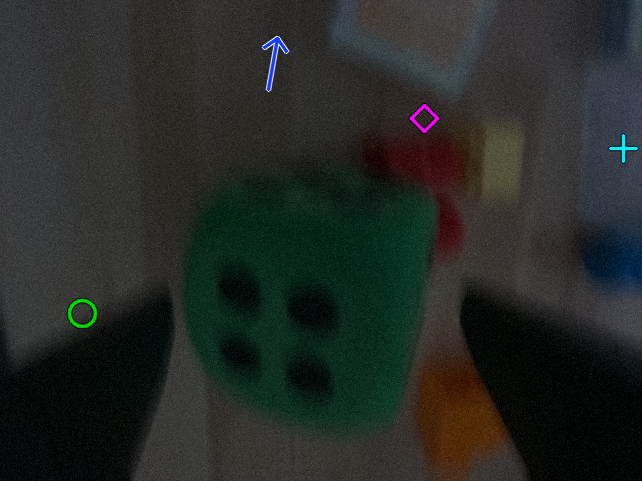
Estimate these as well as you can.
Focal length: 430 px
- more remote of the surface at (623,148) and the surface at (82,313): the surface at (623,148)
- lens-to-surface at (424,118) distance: 22.0 cm
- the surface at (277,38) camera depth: 19.5 cm
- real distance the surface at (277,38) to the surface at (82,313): 16.2 cm
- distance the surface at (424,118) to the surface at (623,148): 11.9 cm
